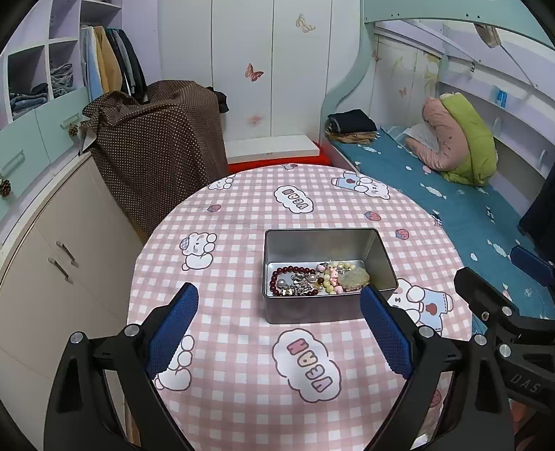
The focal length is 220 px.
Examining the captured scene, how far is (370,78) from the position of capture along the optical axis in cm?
129.0

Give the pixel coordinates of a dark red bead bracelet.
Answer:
(289, 269)

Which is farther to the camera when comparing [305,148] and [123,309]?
[305,148]

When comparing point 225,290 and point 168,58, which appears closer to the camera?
point 225,290

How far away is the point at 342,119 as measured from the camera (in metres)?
1.32

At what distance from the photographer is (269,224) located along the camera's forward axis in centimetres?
37.6

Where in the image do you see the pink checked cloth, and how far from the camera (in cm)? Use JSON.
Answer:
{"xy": [243, 217], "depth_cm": 39.1}

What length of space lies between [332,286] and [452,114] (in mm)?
1496

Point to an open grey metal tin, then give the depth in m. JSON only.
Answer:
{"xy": [379, 261], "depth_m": 0.254}

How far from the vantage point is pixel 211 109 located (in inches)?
36.31

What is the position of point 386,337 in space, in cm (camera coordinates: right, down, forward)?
(4.7, 4.8, 7.7)

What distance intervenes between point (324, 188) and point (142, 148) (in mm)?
714

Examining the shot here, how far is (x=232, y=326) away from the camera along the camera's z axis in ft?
0.80

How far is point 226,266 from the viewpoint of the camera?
31.1cm

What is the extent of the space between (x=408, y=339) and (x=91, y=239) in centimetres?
96.4

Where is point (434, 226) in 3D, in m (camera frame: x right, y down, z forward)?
(0.320, 0.002, 0.365)

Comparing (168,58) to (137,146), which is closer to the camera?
(137,146)

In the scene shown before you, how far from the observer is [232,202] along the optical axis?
0.42 meters

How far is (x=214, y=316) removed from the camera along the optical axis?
0.825 feet

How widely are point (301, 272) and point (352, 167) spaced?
1038 millimetres
